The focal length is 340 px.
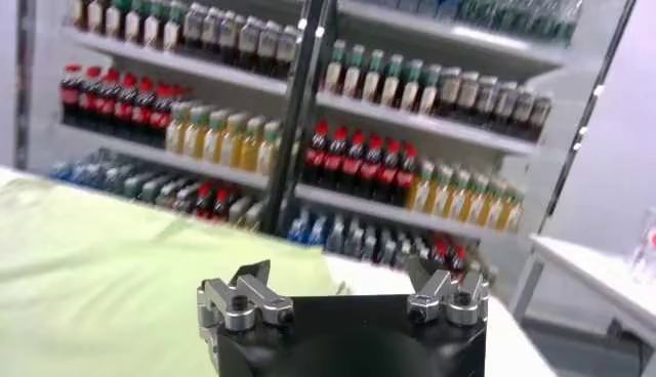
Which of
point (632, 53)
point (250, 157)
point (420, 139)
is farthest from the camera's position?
point (632, 53)

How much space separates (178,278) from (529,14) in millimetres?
1234

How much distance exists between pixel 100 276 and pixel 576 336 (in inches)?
90.19

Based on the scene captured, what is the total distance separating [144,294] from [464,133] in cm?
94.9

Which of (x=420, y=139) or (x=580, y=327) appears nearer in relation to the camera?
(x=420, y=139)

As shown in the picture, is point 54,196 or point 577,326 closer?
point 54,196

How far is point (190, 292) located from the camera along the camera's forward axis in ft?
1.022

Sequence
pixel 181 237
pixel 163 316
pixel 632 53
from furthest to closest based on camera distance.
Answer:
pixel 632 53
pixel 181 237
pixel 163 316

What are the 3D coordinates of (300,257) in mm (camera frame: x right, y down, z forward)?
(-36, 76, 398)

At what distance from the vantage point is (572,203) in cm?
194.0

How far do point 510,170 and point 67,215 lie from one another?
137.9 centimetres

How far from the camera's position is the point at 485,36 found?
1.043 meters

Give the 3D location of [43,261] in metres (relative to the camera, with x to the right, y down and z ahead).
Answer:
(-0.264, 0.064, 0.309)

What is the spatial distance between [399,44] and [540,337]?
5.392 ft

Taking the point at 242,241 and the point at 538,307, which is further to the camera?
the point at 538,307

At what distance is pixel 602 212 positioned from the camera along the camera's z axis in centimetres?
194.6

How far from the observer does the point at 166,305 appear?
0.292 meters

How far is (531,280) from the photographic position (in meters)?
0.991

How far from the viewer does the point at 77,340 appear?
0.246 metres

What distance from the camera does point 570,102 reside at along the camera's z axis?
123.2 centimetres

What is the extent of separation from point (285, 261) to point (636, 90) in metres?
2.204

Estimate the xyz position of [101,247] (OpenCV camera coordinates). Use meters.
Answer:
(-0.234, 0.056, 0.343)

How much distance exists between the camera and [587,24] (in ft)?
3.897
